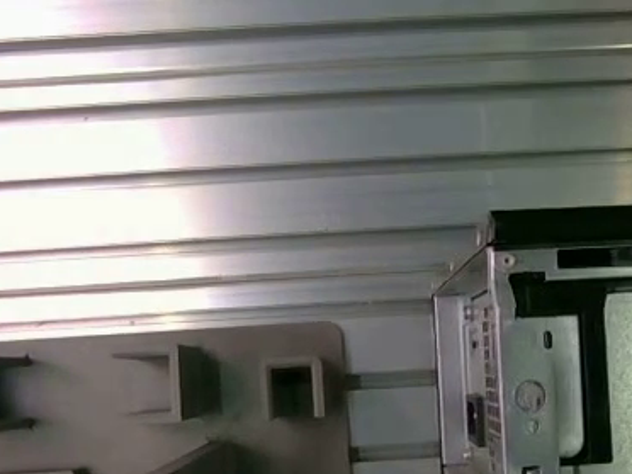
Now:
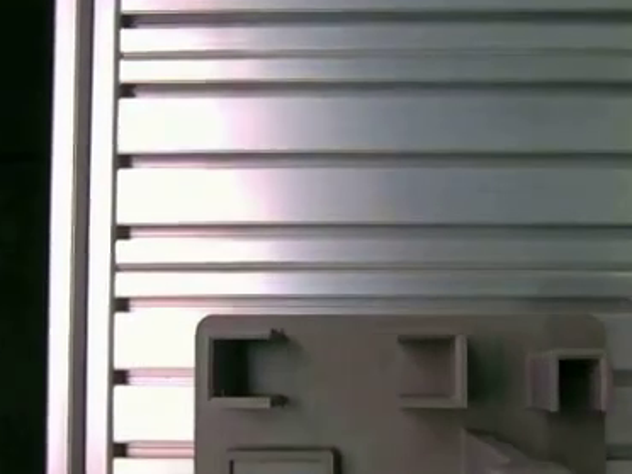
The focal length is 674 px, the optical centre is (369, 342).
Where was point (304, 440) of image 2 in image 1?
[53, 461]
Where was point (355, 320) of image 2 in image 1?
[98, 340]
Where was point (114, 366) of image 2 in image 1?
out of view
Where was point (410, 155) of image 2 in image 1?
[148, 175]
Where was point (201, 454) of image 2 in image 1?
out of view
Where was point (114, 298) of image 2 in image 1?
out of view
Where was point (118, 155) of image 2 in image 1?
out of view
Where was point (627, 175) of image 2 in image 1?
[361, 182]
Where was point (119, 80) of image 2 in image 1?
out of view
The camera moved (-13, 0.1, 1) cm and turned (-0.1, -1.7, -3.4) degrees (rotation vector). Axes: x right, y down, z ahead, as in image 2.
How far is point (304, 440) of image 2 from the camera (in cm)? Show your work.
Match in image 1: (53, 461)
Lens distortion: small
Corrected for the turn = (53, 461) rotated by (0.1, 1.7, 3.4) degrees = (71, 440)
Shift in x = 71 - 304 = -233 px
Pixels from centre = 71 - 369 = -298 px
Depth = (focal length * move right - pixels from centre * move ahead) / shift = (674 * (-13) - (-298) * 1) / (-233) = (-8762 - (-298)) / (-233) = -8464 / (-233) = 36.3 cm
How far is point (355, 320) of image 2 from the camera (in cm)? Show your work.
Match in image 1: (98, 340)
Lens distortion: small
Corrected for the turn = (98, 340) rotated by (0.1, 1.7, 3.4) degrees = (122, 324)
Shift in x = 122 - 355 = -233 px
Pixels from centre = 122 - 369 = -247 px
Depth = (focal length * move right - pixels from centre * move ahead) / shift = (674 * (-13) - (-247) * 1) / (-233) = (-8762 - (-247)) / (-233) = -8515 / (-233) = 36.5 cm
